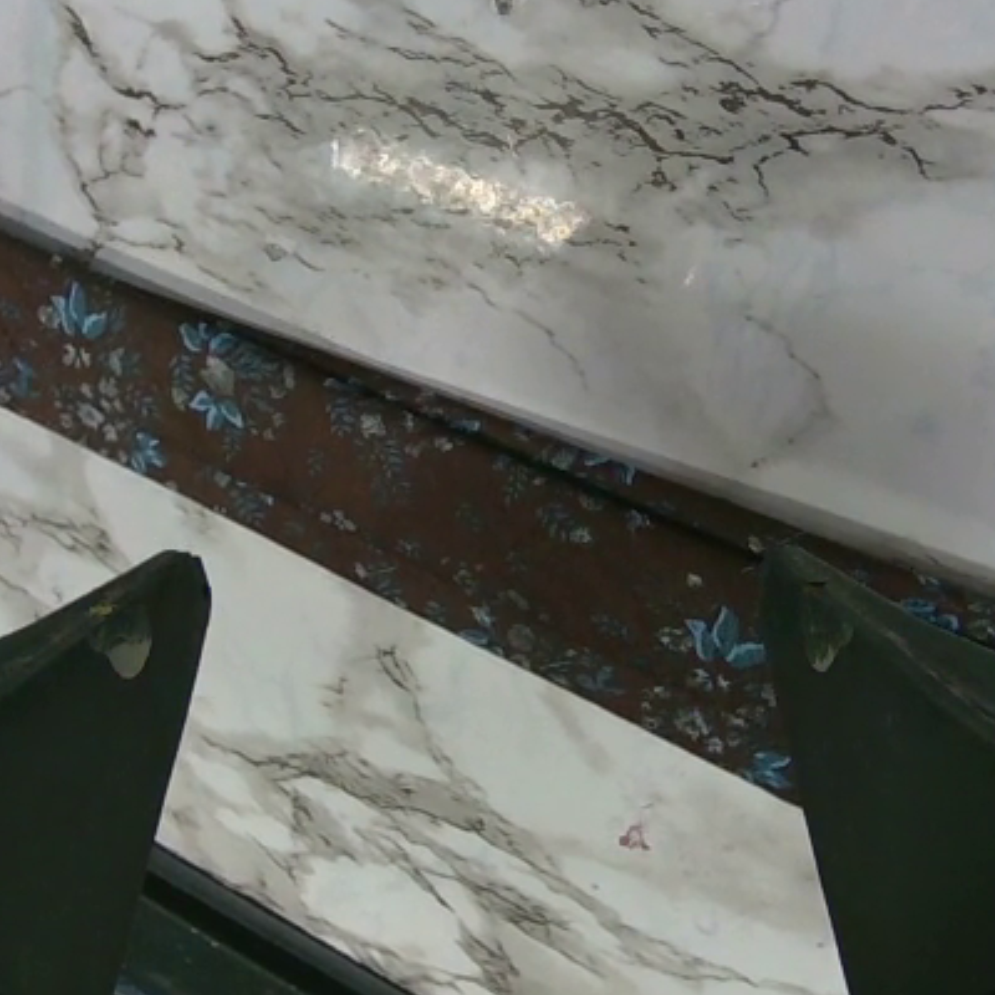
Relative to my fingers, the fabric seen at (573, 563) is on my right.
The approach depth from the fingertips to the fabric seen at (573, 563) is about 2 centimetres.
